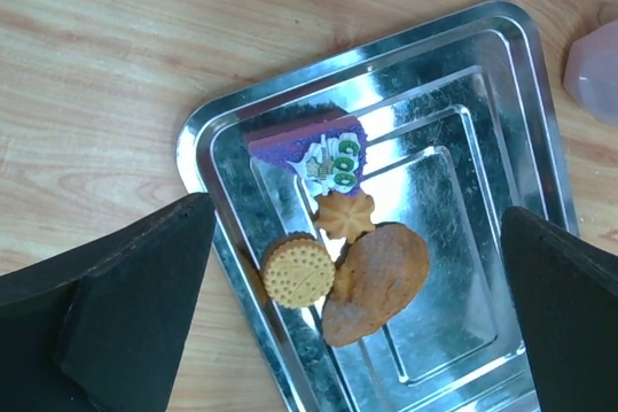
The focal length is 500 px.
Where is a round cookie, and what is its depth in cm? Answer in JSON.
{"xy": [297, 270], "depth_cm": 32.9}
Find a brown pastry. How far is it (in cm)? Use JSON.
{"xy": [377, 285], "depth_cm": 33.6}
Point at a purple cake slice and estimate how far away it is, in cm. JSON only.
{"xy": [311, 149], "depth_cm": 29.1}
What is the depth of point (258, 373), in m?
0.35
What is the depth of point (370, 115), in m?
0.34
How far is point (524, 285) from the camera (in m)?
0.13
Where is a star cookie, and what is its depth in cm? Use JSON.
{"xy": [343, 216], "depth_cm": 33.5}
